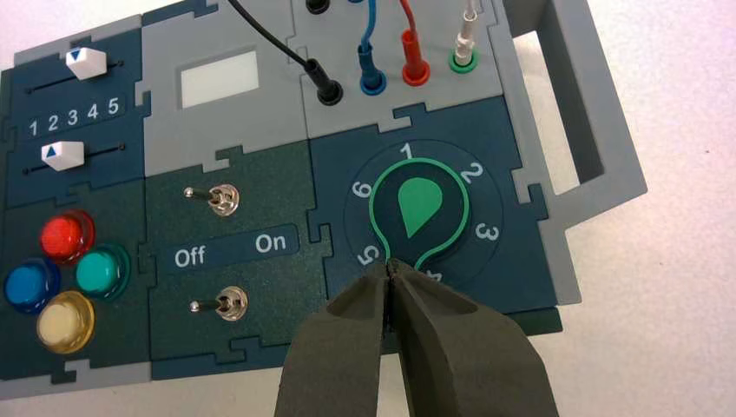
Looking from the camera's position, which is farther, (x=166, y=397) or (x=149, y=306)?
(x=166, y=397)

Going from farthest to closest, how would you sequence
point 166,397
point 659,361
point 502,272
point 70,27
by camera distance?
point 70,27, point 166,397, point 659,361, point 502,272

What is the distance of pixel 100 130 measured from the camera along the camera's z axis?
0.217 m

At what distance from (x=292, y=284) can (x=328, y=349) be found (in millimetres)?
116

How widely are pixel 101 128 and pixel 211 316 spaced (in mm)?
134

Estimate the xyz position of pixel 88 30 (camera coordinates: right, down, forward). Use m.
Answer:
(-0.176, -0.114, 0.233)

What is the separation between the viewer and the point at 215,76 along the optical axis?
0.684ft

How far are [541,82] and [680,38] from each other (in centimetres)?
9.1

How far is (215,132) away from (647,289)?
0.881 ft

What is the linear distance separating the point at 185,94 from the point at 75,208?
0.091m

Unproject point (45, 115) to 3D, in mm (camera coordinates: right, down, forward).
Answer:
(-199, -59, 228)

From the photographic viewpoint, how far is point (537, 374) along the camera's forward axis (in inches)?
2.39

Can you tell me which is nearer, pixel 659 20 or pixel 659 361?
pixel 659 361

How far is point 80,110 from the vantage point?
22.3cm

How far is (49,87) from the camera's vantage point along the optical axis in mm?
231

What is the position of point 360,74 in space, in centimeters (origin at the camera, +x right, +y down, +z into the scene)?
(-0.2, -7.0, 18.9)

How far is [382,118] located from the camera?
18.2 centimetres

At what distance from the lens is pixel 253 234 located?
18.5cm

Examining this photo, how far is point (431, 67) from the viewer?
182 mm

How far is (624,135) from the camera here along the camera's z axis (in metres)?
0.158

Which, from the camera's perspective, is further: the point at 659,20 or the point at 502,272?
the point at 659,20

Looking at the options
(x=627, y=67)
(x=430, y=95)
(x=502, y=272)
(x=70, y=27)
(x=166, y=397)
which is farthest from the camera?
(x=70, y=27)

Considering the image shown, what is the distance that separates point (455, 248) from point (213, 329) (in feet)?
0.404
